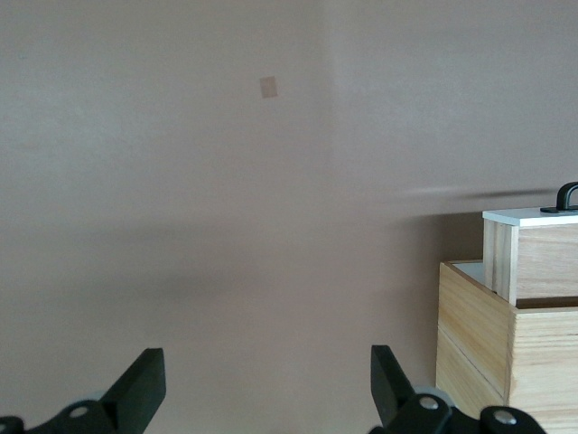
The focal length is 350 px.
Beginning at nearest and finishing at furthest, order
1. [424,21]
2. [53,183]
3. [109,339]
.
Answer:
[424,21]
[53,183]
[109,339]

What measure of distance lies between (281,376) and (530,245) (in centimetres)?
44.1

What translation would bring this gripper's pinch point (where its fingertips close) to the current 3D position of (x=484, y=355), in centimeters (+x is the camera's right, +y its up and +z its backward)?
(26.1, -11.3, -28.7)

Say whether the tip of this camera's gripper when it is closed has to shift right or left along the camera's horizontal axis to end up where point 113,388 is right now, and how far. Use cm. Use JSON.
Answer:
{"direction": "left", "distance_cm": 5.0}

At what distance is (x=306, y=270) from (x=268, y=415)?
28.3 centimetres

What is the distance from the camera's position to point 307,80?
52.7 cm

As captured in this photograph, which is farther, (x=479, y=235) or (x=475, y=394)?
(x=479, y=235)

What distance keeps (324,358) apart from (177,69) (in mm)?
530

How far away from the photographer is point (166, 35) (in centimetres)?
51.3

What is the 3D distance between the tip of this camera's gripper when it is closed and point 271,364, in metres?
0.489

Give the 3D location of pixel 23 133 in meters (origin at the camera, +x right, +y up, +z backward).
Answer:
(-0.415, 0.135, -0.536)

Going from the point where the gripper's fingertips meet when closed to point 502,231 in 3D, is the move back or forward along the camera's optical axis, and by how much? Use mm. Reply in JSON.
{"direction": "forward", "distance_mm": 253}

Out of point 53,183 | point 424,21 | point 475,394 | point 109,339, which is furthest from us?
point 109,339

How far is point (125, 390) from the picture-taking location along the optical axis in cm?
11.7

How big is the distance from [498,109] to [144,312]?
0.662 m

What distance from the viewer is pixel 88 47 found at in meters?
0.515

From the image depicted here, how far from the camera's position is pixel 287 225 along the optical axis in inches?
22.38

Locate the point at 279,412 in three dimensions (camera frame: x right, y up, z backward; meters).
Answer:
(-0.022, -0.348, -0.632)

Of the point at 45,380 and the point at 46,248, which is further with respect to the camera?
the point at 45,380

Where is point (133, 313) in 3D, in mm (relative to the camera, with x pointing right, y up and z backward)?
(-270, -157, -592)

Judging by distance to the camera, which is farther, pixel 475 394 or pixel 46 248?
pixel 46 248

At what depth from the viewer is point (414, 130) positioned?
543mm

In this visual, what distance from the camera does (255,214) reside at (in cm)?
56.4

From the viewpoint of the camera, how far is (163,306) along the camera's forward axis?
591 millimetres

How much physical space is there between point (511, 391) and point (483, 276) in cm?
16.3

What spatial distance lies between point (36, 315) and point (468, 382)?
2.292 ft

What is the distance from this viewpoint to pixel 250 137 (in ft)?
1.777
